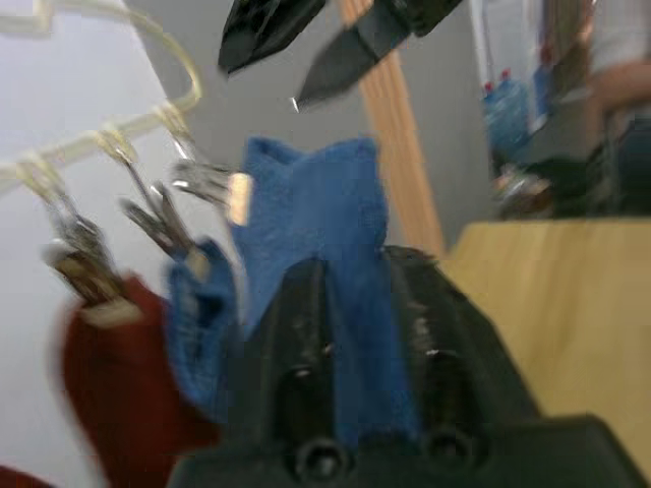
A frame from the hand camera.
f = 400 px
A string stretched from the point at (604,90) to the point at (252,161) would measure 99.8 centimetres.
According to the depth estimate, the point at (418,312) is 7.4 centimetres from the camera.
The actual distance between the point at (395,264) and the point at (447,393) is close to 3.7 centimetres.
